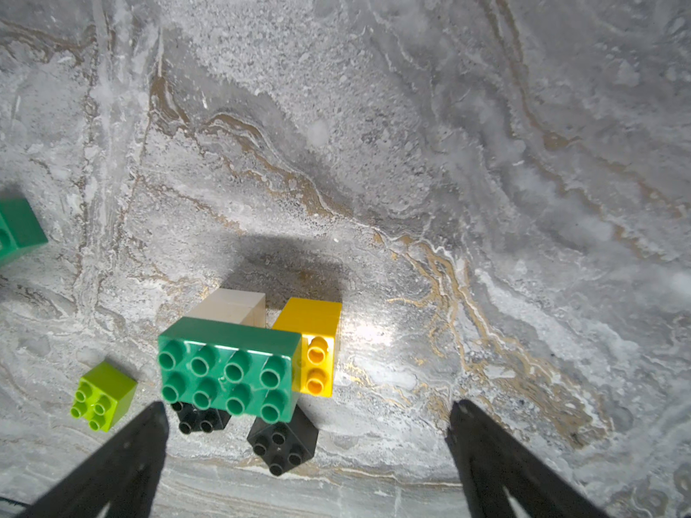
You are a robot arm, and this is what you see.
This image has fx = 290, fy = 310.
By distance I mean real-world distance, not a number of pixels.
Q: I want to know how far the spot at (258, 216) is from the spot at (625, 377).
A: approx. 21.4 centimetres
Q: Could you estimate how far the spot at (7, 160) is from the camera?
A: approx. 17.0 centimetres
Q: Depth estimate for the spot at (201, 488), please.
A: approx. 22.2 centimetres
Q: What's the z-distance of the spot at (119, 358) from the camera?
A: approx. 19.9 centimetres
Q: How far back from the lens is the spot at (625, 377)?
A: approx. 17.1 centimetres
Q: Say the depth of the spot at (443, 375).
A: approx. 18.1 centimetres
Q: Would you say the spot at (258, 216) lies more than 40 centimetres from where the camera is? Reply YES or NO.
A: NO
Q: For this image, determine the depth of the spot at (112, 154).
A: approx. 16.3 centimetres
